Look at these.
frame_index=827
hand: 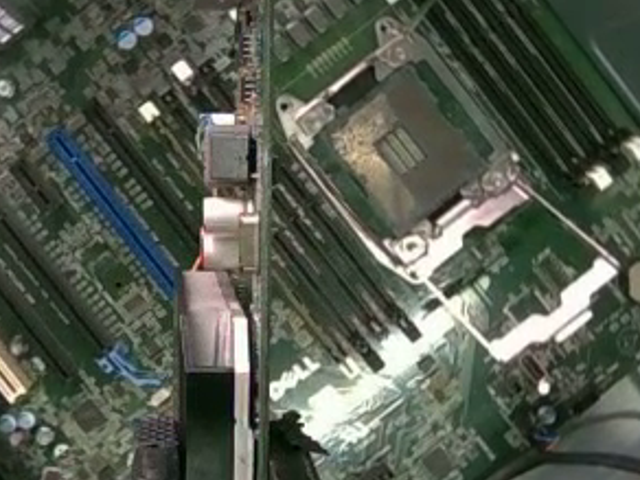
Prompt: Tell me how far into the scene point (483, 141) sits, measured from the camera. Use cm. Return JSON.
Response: {"answer_cm": 39.4}

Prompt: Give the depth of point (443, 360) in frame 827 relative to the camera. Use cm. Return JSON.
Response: {"answer_cm": 40.2}

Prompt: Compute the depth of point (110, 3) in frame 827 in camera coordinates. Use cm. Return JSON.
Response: {"answer_cm": 36.3}

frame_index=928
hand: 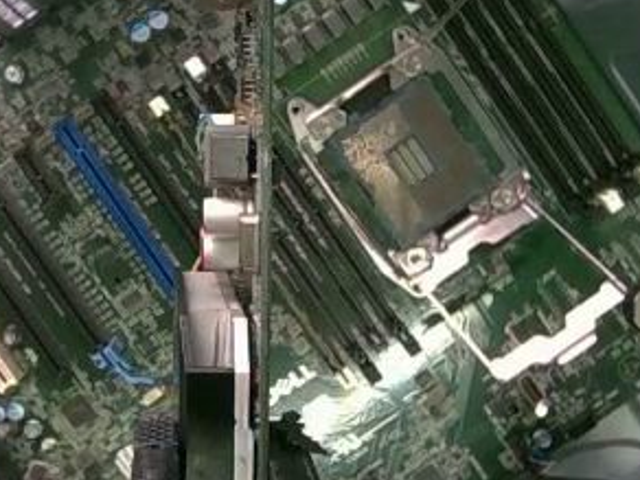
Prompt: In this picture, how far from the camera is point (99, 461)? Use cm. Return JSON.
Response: {"answer_cm": 37.7}

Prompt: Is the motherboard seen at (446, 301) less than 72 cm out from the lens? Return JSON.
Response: {"answer": true}

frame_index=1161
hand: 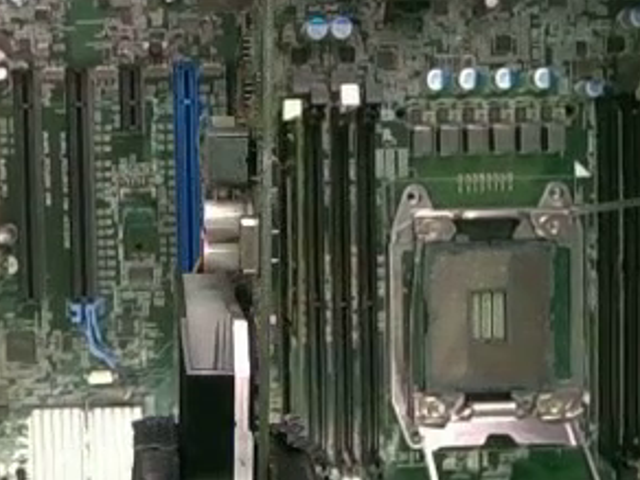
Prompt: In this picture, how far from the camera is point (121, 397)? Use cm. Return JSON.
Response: {"answer_cm": 33.3}

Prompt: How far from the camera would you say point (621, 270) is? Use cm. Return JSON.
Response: {"answer_cm": 36.1}

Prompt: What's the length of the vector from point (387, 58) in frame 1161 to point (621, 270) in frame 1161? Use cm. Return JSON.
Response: {"answer_cm": 12.4}

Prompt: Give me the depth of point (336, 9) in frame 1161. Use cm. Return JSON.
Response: {"answer_cm": 33.3}

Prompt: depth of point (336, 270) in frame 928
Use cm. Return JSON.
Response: {"answer_cm": 38.4}

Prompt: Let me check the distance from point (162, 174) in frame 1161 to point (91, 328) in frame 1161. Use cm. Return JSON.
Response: {"answer_cm": 6.6}

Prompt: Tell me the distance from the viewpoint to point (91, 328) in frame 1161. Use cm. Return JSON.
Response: {"answer_cm": 32.7}

